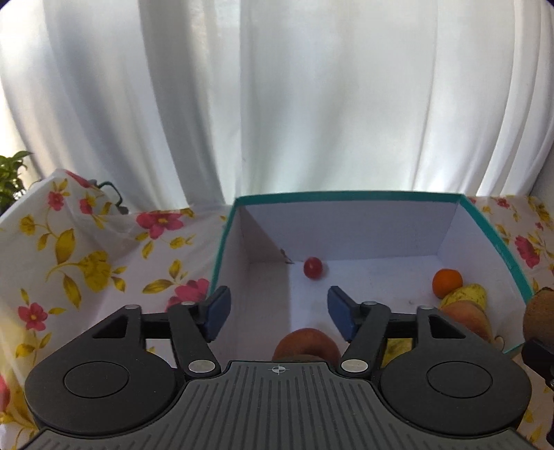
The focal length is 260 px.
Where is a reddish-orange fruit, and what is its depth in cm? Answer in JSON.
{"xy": [305, 344], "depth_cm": 19.9}
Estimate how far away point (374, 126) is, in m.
0.37
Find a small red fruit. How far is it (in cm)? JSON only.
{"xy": [313, 267], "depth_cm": 32.1}
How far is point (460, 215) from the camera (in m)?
0.27
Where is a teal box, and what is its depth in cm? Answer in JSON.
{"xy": [346, 197], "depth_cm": 28.0}
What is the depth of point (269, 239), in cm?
32.0
